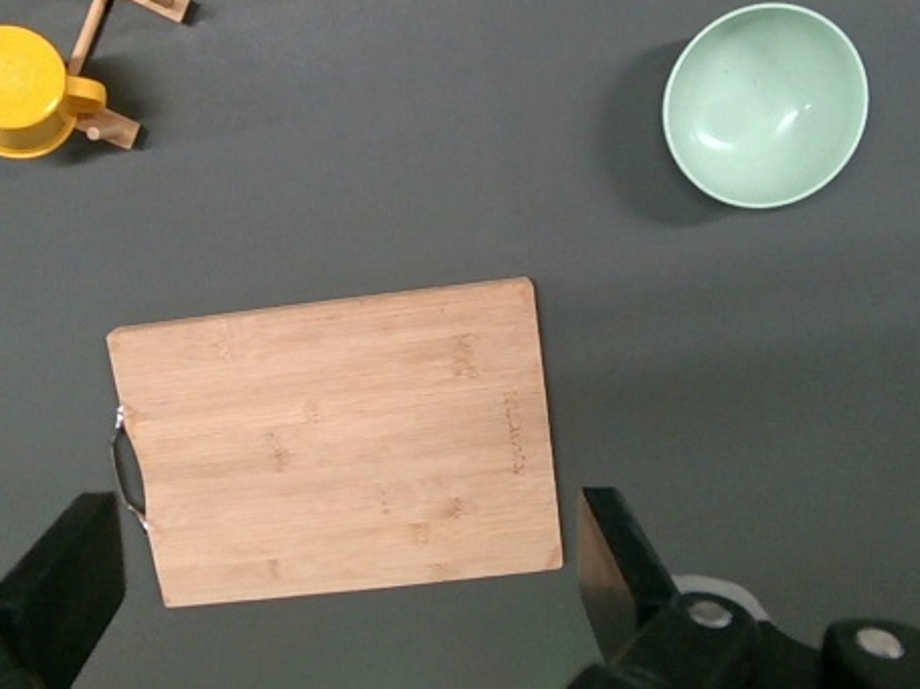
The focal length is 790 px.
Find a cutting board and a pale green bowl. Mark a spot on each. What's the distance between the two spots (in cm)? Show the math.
Cutting board: pixel (352, 443), depth ≈ 61.4 cm
Pale green bowl: pixel (767, 93), depth ≈ 55.9 cm
Difference across the image ≈ 40.0 cm
Depth difference = 61.4 - 55.9 = 5.5 cm
Total distance = √(difference across the image² + depth difference²) = √(40.0² + 5.5²) = 40.4 cm
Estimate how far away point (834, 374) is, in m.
0.602
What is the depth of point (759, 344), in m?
0.600
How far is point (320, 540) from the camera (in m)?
0.630
